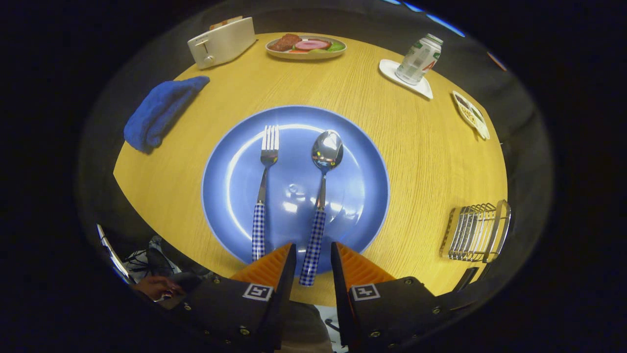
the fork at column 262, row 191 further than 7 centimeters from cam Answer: yes
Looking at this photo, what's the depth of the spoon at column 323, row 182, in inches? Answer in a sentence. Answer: The estimated depth of the spoon at column 323, row 182 from the camera is 6.9 inches.
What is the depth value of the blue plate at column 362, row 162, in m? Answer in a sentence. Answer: In camera coordinates, the blue plate at column 362, row 162 has a depth of 0.182 meters.
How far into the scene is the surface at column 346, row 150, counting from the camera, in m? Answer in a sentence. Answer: The surface at column 346, row 150 sits 0.187 meters from the camera.
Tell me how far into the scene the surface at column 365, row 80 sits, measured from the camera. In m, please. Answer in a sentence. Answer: The camera is separated from the surface at column 365, row 80 by 0.241 meters.
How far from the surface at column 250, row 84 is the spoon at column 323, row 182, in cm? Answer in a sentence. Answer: The actual distance between the spoon at column 323, row 182 and the surface at column 250, row 84 is close to 24.8 centimeters.
